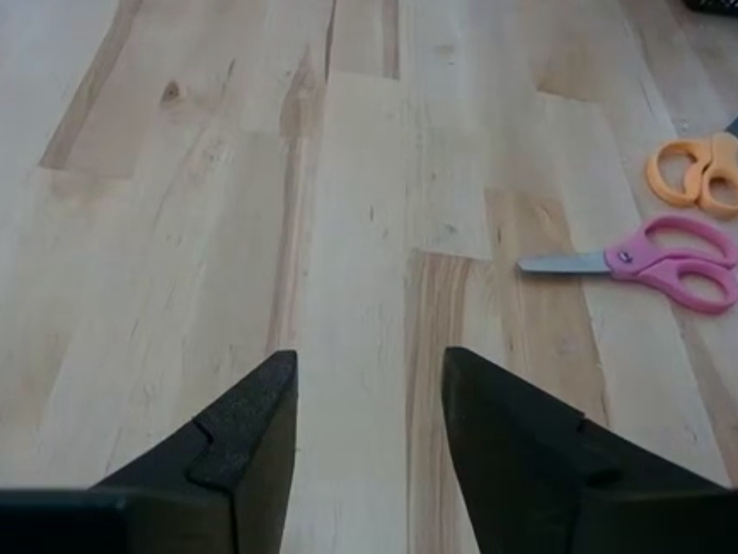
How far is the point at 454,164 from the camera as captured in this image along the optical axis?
11.76 inches

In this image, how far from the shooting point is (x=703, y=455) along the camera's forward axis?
23.1 cm

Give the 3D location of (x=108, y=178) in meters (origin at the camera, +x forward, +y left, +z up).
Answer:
(0.246, 0.121, 0.046)

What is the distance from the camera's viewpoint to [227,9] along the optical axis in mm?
340

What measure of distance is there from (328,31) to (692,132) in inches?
9.36

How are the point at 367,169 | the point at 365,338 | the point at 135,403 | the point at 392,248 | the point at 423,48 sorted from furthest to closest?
the point at 423,48
the point at 367,169
the point at 392,248
the point at 365,338
the point at 135,403

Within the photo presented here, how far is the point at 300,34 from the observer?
34.0cm

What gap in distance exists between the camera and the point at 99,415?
0.187m

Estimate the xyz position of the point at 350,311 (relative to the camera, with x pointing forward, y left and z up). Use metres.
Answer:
(0.233, 0.008, -0.014)

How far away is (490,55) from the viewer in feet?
1.204

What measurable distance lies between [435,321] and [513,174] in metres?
0.109

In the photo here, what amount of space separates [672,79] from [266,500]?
1.379 feet

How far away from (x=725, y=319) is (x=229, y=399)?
0.891ft

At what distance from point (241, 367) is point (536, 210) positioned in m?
0.172

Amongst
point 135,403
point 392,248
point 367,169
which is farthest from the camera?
point 367,169

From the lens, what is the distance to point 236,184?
10.24 inches

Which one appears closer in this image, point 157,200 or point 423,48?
point 157,200

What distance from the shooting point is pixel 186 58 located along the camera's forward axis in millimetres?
306

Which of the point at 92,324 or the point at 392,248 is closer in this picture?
the point at 92,324

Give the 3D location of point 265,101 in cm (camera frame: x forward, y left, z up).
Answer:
(29.8, 5.7, 9.6)

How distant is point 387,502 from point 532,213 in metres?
0.165

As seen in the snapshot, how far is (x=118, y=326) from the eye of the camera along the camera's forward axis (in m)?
0.207

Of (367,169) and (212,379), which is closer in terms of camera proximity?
(212,379)
